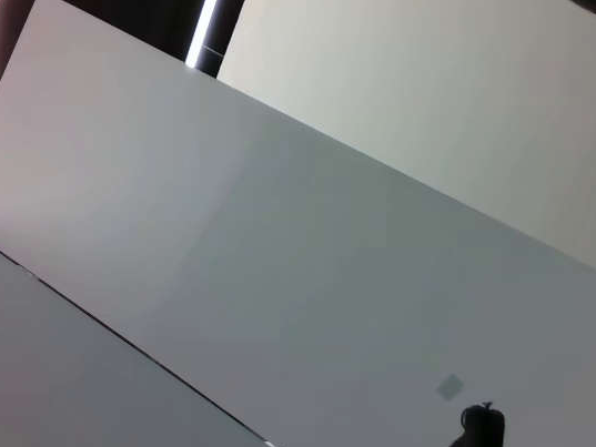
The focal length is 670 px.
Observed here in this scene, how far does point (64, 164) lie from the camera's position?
932 millimetres

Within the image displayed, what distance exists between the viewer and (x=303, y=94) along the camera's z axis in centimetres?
209.4

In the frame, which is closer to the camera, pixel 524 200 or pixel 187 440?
pixel 187 440

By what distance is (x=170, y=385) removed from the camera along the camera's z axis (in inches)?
33.59

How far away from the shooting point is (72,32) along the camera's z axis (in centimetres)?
91.9

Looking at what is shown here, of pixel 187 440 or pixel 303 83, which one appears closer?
pixel 187 440

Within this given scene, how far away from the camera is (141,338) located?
889 millimetres

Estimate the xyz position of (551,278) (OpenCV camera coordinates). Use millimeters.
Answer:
(256, 57, 701)

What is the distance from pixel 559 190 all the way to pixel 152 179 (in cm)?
115.6

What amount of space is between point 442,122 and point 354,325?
1.127 meters

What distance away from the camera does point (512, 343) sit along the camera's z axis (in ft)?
2.347

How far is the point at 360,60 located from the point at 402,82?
15.6cm

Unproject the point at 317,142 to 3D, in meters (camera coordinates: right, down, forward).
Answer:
(0.023, -0.095, 0.791)

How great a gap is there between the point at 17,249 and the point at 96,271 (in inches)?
5.70

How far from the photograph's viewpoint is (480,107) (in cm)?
176.1

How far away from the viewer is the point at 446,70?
178.5cm

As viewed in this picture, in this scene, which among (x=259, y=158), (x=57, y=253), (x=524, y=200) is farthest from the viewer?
(x=524, y=200)

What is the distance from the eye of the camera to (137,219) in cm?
88.9

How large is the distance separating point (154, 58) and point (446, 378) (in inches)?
20.89

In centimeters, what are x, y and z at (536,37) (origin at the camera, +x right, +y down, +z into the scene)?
(58.3, -45.8, 170.4)

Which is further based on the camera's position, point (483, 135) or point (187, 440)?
point (483, 135)

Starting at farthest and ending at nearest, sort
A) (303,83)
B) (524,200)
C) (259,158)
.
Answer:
(303,83) > (524,200) > (259,158)

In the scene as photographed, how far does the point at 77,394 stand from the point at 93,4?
7.314ft
